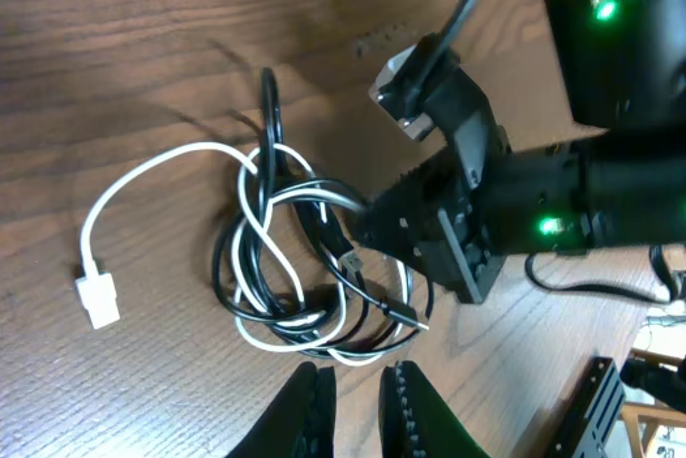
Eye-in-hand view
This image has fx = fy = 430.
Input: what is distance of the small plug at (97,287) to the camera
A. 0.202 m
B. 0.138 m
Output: A
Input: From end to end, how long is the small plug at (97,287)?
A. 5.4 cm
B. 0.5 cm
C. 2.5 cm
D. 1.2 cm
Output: C
